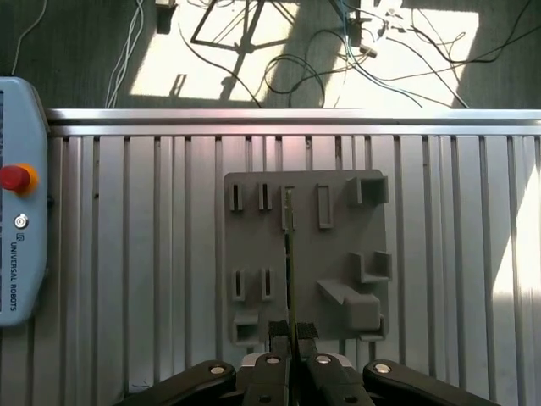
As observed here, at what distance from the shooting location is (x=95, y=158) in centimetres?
43.6

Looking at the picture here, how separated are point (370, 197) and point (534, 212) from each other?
229 mm

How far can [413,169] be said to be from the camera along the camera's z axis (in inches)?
17.59

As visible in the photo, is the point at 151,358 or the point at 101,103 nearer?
the point at 151,358

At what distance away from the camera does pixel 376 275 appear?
0.41 metres

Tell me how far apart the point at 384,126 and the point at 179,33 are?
3.764 feet

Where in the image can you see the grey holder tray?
[339,254]

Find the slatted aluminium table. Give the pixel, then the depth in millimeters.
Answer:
(151,280), 424 millimeters

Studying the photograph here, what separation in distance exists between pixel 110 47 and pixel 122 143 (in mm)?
1098

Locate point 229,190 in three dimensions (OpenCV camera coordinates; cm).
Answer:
(-4.9, -1.5, 41.0)

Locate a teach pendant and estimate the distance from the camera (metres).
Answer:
(18,213), 0.385 metres

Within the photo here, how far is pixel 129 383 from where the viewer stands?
1.353 ft

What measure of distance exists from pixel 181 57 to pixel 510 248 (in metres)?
1.26

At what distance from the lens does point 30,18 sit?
4.272 ft

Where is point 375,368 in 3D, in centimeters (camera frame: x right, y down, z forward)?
(3.5, 5.5, 11.0)

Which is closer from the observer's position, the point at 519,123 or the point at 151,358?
the point at 151,358

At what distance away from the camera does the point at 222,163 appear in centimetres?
43.8

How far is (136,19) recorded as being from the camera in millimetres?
1309

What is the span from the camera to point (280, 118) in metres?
0.45

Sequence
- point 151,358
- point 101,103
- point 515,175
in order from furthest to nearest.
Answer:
point 101,103
point 515,175
point 151,358
